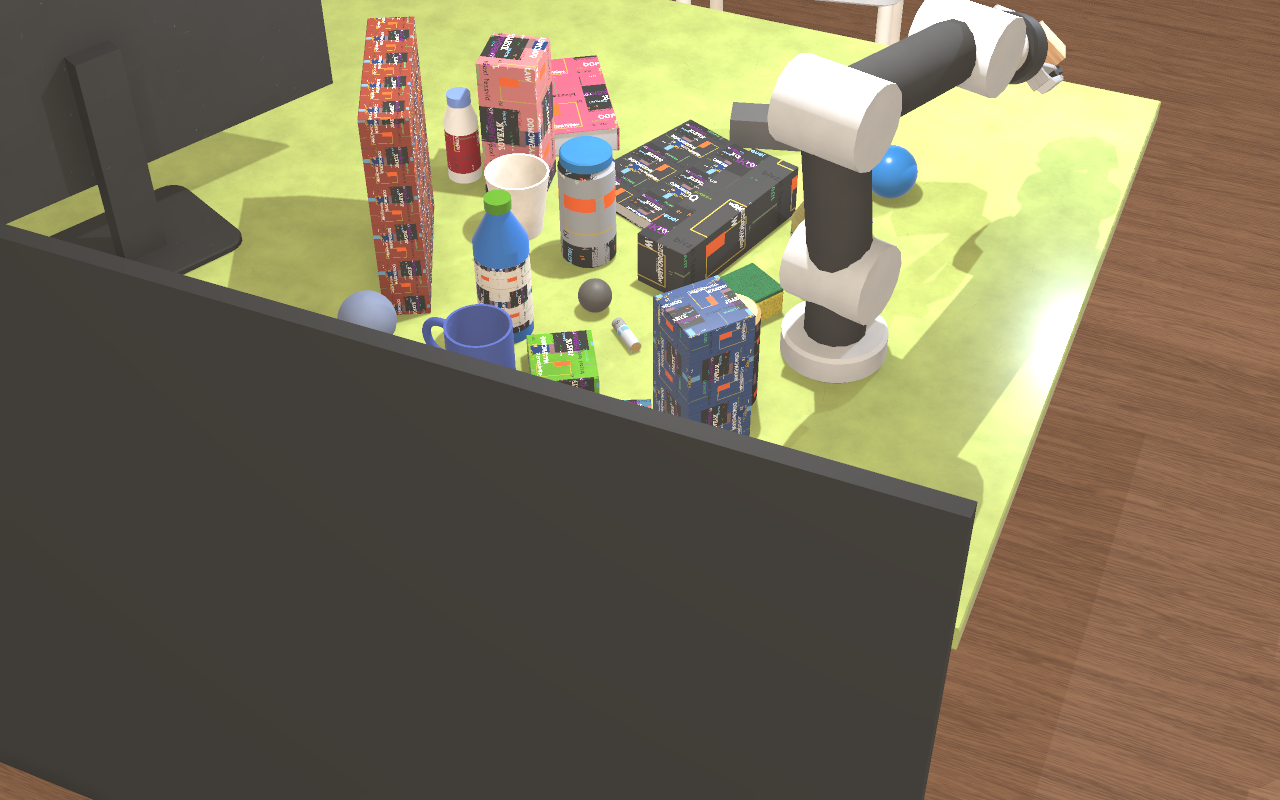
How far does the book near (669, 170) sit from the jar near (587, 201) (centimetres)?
23 centimetres
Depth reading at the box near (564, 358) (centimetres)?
186 centimetres
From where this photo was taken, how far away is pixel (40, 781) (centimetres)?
235 centimetres
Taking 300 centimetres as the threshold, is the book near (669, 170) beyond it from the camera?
Nope
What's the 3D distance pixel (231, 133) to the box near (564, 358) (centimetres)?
68 centimetres
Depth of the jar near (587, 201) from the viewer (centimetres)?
196 centimetres
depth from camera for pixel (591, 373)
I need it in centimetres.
184 centimetres
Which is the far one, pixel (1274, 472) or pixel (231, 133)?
Pixel (1274, 472)
